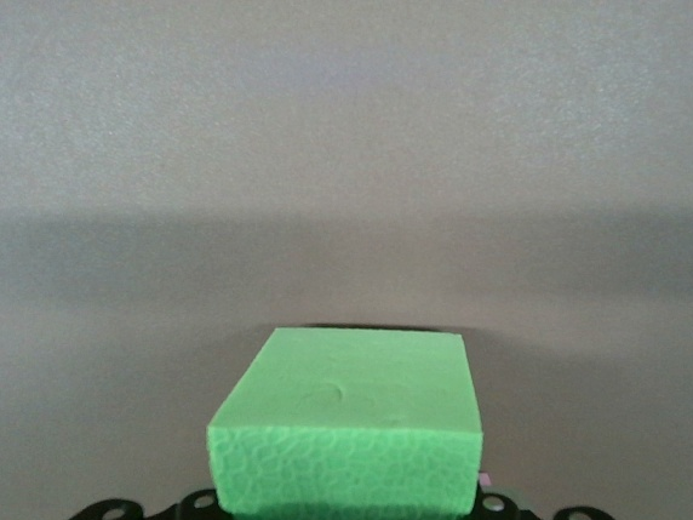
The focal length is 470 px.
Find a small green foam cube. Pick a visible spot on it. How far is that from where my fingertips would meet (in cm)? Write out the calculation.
Where the fingertips would meet: at (362, 473), depth ≈ 16.4 cm
Small green foam cube: at (356, 418), depth ≈ 10.1 cm
Forward = object depth − fingertip depth = 10.1 − 16.4 = -6.3 cm
Right of the fingertips ≈ 0.3 cm
Down from the fingertips ≈ -3.6 cm
Distance = √(forward² + right² + down²) = √((-6.3)² + 0.3² + (-3.6)²) = 7.3 cm
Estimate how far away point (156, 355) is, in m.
0.167
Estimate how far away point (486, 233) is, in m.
0.158
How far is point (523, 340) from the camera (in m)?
0.167
